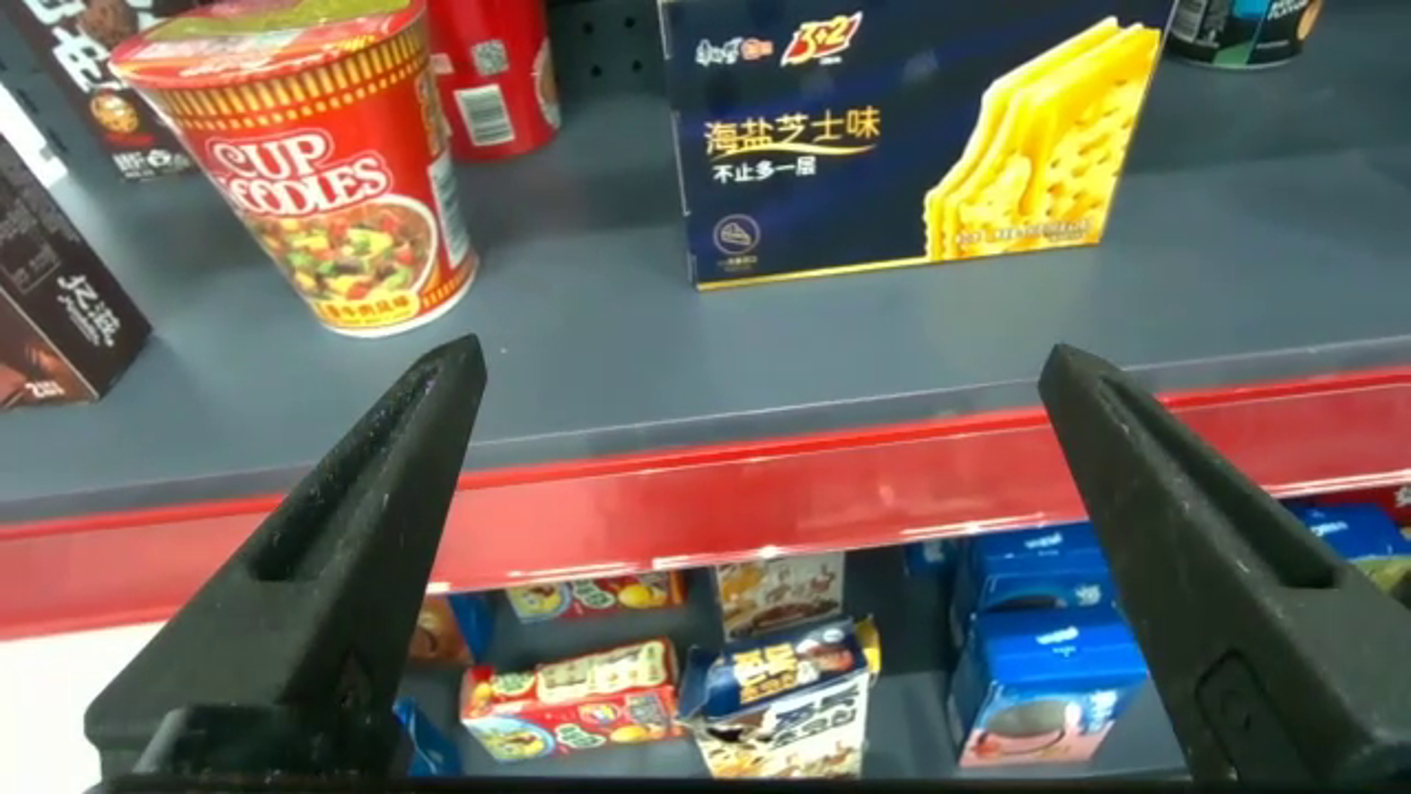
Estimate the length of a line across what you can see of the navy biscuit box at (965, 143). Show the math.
Physical size ≈ 16.3 cm
Edges: (677, 143), (1127, 143)
Size in the image = 1127 - 677 = 450 px
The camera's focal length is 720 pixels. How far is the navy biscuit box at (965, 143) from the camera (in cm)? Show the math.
Depth = focal length · physical size / size in the image = 720 · 16.3 / 450 = 26.1 cm
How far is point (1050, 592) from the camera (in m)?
0.503
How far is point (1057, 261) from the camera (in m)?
0.283
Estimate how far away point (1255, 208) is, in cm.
29.8
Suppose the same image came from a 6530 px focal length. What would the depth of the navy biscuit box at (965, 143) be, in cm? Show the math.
Depth = focal length · physical size / size in the image = 6530 · 16.3 / 450 = 236.5 cm
